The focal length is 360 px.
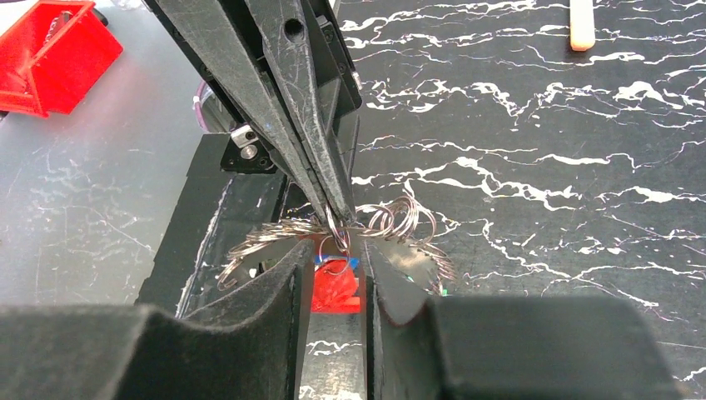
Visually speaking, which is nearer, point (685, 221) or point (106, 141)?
point (685, 221)

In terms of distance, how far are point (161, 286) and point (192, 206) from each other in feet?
0.30

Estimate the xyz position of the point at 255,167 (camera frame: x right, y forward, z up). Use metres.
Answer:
(-0.111, 0.408, 0.041)

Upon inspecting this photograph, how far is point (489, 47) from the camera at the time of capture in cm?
43.9

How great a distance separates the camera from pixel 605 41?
0.41m

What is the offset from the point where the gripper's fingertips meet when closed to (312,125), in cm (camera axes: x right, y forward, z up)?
(-0.8, -0.6, 4.9)

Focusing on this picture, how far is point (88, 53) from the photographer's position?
0.54 m

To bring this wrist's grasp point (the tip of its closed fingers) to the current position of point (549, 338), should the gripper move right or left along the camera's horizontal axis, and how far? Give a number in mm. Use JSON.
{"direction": "right", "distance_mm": 25}

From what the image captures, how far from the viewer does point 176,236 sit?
38.5cm

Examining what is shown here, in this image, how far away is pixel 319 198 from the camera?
146 mm

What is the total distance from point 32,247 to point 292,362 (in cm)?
48.0

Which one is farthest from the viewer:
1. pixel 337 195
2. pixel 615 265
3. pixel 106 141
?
pixel 106 141

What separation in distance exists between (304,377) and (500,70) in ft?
1.26

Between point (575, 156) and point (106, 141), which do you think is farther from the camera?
point (106, 141)

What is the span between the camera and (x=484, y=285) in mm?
303

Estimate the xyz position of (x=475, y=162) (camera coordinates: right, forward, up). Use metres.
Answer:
(0.123, 0.363, 0.041)

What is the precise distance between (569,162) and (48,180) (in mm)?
622

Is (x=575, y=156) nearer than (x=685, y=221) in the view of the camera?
No

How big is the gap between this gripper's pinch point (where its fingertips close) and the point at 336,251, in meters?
0.02

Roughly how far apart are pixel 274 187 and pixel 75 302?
0.23 metres

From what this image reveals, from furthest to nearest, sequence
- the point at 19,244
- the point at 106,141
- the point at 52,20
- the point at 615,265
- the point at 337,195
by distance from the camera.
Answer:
1. the point at 52,20
2. the point at 106,141
3. the point at 19,244
4. the point at 615,265
5. the point at 337,195

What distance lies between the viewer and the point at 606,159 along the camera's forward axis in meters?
0.34

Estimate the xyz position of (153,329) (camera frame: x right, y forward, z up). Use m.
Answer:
(-0.021, 0.037, -0.013)

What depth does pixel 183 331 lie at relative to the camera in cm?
4.2

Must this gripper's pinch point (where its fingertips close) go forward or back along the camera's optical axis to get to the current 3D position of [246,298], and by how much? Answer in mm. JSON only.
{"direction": "back", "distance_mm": 65}

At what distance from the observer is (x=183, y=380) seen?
4.4 centimetres

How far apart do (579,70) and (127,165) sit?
0.55 metres
